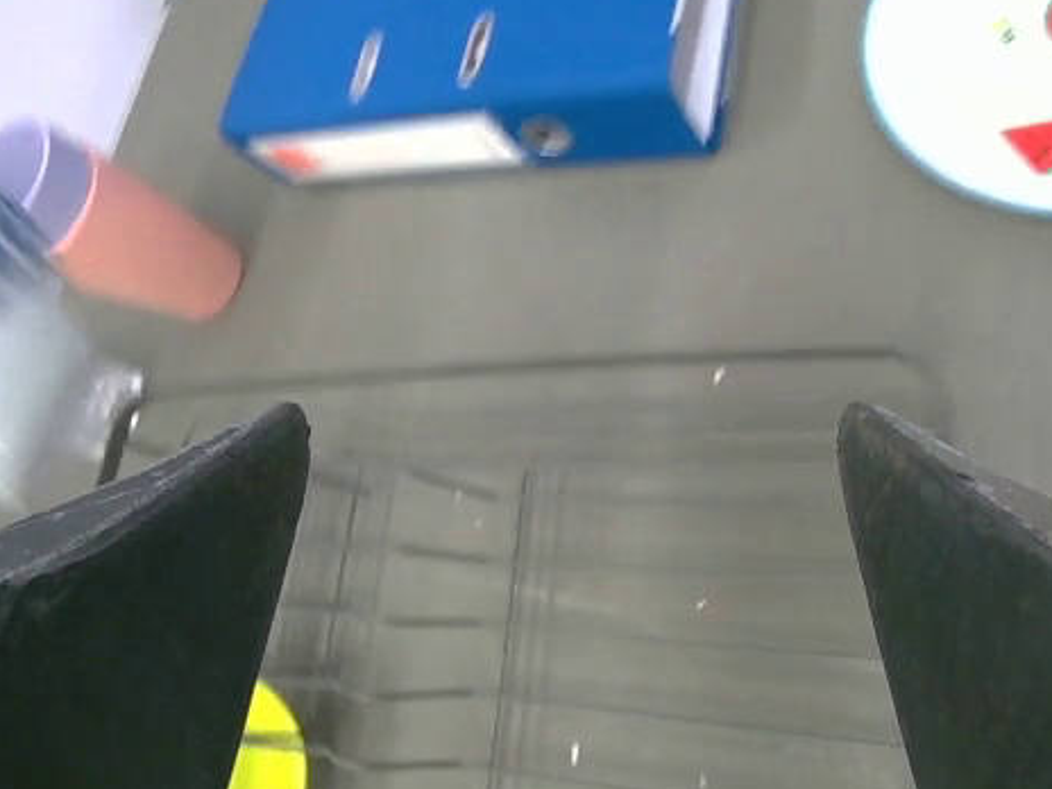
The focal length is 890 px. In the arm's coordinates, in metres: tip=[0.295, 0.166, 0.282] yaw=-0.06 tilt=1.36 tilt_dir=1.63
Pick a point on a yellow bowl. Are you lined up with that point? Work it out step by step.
Yellow bowl: pixel (268, 776)
Where the gripper would land if lowered straight down: (878, 611)
Error right in the image ~ -0.289 m
Error up in the image ~ -0.064 m
Image right, in the arm's axes = (cos(yaw), sin(yaw)) = (cos(-0.06), sin(-0.06)) = (0.998, -0.060)
Image up, in the arm's axes = (-sin(yaw), cos(yaw)) = (0.060, 0.998)
Move = error right * image right + error up * image up = -0.289 * (0.998, -0.060) + (-0.064) * (0.060, 0.998) = (-0.292, -0.047) m
New position = tip + move = (0.295, 0.166) + (-0.292, -0.047) = (0.003, 0.119) m
Length of the move = sqrt((-0.292)**2 + (-0.047)**2) = 0.296 m
Lined up (within 0.02 m)? 0.296 >= 0.02, so no
